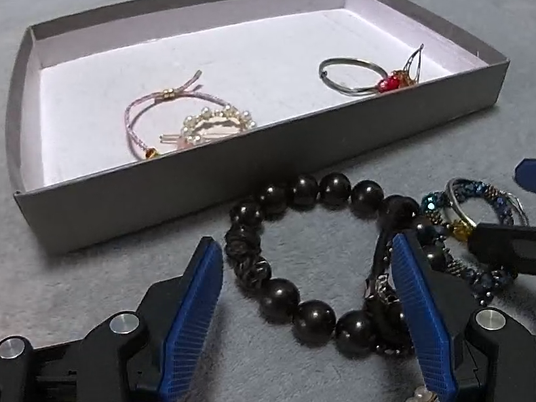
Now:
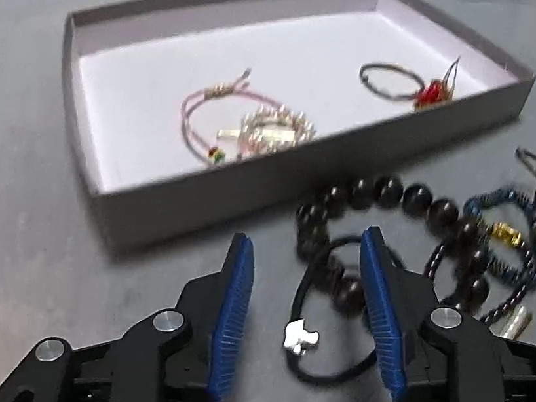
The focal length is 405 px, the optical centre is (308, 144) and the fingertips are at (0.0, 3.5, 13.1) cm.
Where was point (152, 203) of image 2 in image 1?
[73, 203]
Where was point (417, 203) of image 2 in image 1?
[365, 201]
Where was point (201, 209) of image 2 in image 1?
[129, 209]
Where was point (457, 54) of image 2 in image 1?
[421, 42]
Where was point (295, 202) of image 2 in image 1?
[233, 202]
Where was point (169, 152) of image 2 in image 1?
[110, 155]
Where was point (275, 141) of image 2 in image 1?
[212, 139]
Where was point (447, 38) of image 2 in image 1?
[418, 29]
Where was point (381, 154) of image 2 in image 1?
[334, 150]
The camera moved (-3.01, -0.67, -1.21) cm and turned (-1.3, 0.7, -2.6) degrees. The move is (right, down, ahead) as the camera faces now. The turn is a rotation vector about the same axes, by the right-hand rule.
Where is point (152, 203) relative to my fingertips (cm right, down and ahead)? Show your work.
Same point in image 1: (73, 203)
Lens distortion: too large to triangulate
Estimated depth ≈ 13.9 cm
Right of the camera ≈ -5.7 cm
Down from the camera ≈ 2.2 cm
Offset = (right, down, depth) - fingertips = (-5.7, 2.2, 13.9) - (0.0, 3.5, 13.1) = (-5.7, -1.3, 0.8) cm
If I closed now, would that point be between the fingertips? no
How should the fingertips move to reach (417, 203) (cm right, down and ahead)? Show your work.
Same point in image 1: (365, 201)
Lens distortion: small
Corrected for the turn = (365, 201) rotated by (1.3, -0.7, 2.6) degrees = (357, 194)
Disparity in x = 357 - 417 = -60 px
Pixels from centre = 357 - 308 = 49 px
Depth = (focal length · move right - pixels from centre · move ahead) / disparity = (405 · (-3.01) - 49 · (-1.21)) / (-60) = (-1219.05 - (-59.29)) / (-60) = -1159.76 / (-60) = 19.3 cm
Right of the camera = (x - centre x) · depth / focal length = (417 - 308) · 19.3 / 405 = 5.2 cm
Down from the camera = (y - centre y) · depth / focal length = (203 - 144) · 19.3 / 405 = 2.8 cm
Offset = (right, down, depth) - fingertips = (5.2, 2.8, 19.3) - (0.0, 3.5, 13.1) = (5.2, -0.7, 6.2) cm
If I closed now, would that point be between the fingertips? no
